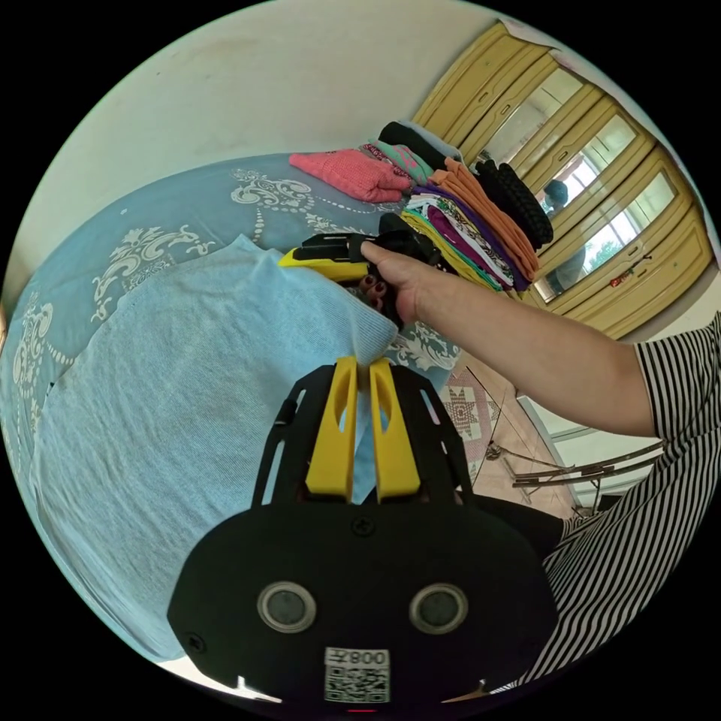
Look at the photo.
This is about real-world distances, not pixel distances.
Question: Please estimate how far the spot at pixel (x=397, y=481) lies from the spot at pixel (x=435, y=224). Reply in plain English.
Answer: Best guess: 84.2 cm.

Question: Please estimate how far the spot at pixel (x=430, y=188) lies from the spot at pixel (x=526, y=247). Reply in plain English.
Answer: Best guess: 43.2 cm.

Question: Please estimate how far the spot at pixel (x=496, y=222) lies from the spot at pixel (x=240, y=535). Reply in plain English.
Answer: Best guess: 92.1 cm.

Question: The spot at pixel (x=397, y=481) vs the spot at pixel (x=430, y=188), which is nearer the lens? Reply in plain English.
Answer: the spot at pixel (x=397, y=481)

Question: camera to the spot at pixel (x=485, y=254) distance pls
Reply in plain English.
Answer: 63.2 cm from the camera.

